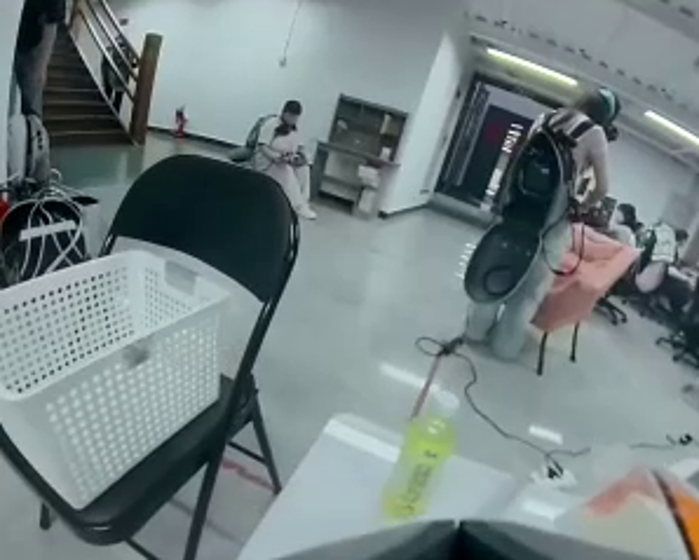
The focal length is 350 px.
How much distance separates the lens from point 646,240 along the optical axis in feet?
9.014

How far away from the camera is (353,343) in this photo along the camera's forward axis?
170.1 centimetres

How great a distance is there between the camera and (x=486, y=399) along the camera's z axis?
56.53 inches

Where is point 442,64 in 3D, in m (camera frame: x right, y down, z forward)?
(0.975, -2.666, 4.007)

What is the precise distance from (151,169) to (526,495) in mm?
957

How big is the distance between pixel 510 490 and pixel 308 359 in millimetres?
1117

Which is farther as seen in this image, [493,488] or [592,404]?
[592,404]

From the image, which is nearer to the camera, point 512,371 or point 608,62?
point 512,371

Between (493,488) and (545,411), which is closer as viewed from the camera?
(493,488)

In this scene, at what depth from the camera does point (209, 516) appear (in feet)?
2.617

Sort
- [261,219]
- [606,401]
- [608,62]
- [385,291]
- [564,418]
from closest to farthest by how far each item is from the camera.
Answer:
[261,219]
[564,418]
[606,401]
[385,291]
[608,62]

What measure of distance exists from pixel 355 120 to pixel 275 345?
3.404 m

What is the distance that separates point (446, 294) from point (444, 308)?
26.2cm

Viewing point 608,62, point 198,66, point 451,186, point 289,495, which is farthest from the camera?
point 451,186

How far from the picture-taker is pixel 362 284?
238.1 centimetres

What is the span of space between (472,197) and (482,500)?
5.838 m

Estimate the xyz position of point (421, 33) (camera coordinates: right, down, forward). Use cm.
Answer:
(65.5, -286.3, 374.9)

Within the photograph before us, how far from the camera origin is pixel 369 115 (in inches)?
161.78

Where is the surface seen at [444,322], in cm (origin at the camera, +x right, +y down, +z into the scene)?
(57.3, 25.2, 210.0)

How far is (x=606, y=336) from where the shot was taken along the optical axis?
2569 mm

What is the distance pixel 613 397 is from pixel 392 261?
1983 millimetres

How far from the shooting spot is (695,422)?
148.5cm

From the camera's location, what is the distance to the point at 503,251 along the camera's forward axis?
5.262 feet
